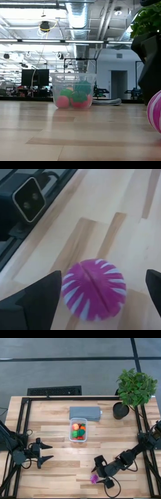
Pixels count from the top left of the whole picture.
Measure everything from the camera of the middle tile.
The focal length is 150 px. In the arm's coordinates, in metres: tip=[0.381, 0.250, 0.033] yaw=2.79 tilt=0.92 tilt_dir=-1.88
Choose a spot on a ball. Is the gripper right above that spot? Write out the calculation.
Ball: pixel (93, 289)
Spot straight below the gripper: (104, 276)
Offset right in the image ≈ -0.008 m
Offset up in the image ≈ -0.009 m
Image right, in the arm's axes = (cos(yaw), sin(yaw)) = (cos(2.79), sin(2.79)) = (-0.939, 0.344)
Image up, in the arm's axes = (-sin(yaw), cos(yaw)) = (-0.344, -0.939)
Move = offset right · image right + offset up · image up = -0.008 · (-0.939, 0.344) + (-0.009) · (-0.344, -0.939) = (0.011, 0.006) m
Goal = tip + move = (0.381, 0.250) + (0.011, 0.006) = (0.392, 0.256) m
Distance to move = √(0.011² + 0.006²) = 0.013 m
Lined up (within 0.02 m)? 0.013 < 0.02, so yes
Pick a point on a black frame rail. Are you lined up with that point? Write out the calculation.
Black frame rail: pixel (19, 230)
Spot straight below the gripper: (104, 276)
Offset right in the image ≈ -0.107 m
Offset up in the image ≈ 0.082 m
Image right, in the arm's axes = (cos(yaw), sin(yaw)) = (cos(2.79), sin(2.79)) = (-0.939, 0.344)
Image up, in the arm's axes = (-sin(yaw), cos(yaw)) = (-0.344, -0.939)
Move = offset right · image right + offset up · image up = -0.107 · (-0.939, 0.344) + 0.082 · (-0.344, -0.939) = (0.072, -0.114) m
Goal = tip + move = (0.381, 0.250) + (0.072, -0.114) = (0.453, 0.136) m
Distance to move = √(0.072² + (-0.114)²) = 0.135 m
Lined up (within 0.02 m)? 0.135 ≥ 0.02, so no
